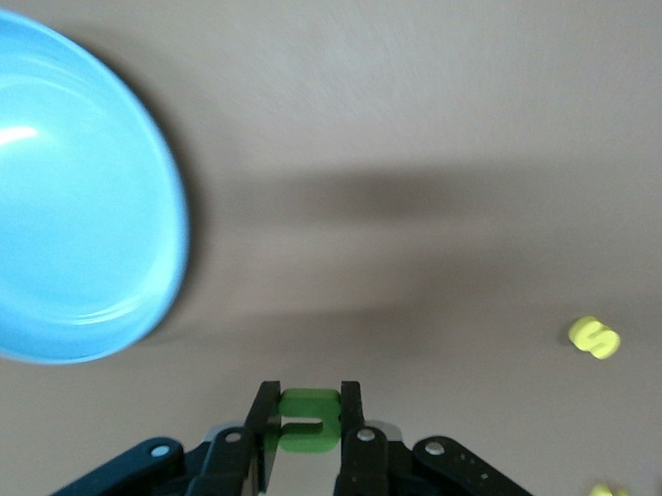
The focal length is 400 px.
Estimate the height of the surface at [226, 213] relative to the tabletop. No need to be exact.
0 in

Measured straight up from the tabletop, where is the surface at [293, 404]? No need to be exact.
4 in

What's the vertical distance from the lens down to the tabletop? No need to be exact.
9 in

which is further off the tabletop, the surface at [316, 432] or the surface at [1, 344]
the surface at [316, 432]

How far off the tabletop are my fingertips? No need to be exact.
4 in

